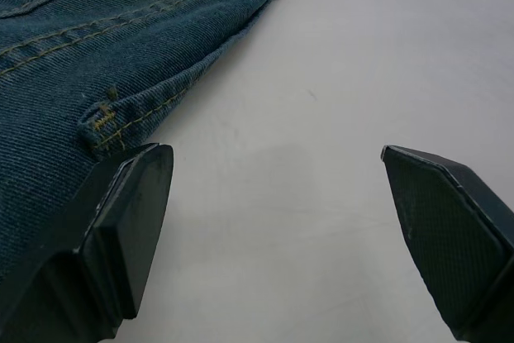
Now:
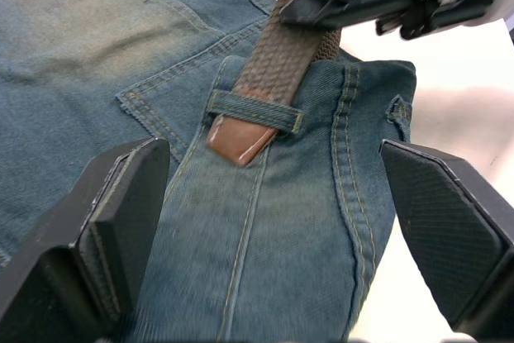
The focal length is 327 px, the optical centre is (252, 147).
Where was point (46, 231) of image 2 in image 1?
on the gripper
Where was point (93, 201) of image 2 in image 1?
on the gripper
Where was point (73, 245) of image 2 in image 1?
on the gripper
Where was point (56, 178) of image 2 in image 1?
out of view
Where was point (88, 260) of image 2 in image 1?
on the gripper
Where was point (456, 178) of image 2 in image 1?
on the gripper
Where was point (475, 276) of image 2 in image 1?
on the gripper
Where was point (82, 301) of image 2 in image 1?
on the gripper
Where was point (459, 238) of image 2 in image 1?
on the gripper
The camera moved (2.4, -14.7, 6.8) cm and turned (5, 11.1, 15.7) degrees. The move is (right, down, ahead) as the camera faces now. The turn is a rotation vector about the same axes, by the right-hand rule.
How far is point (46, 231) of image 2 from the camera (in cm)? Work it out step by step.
Match in image 1: it moves with the camera, so can't triangulate
Estimated depth ≈ 5.7 cm
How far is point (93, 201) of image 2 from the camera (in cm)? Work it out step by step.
Match in image 1: it moves with the camera, so can't triangulate
Estimated depth ≈ 6.3 cm
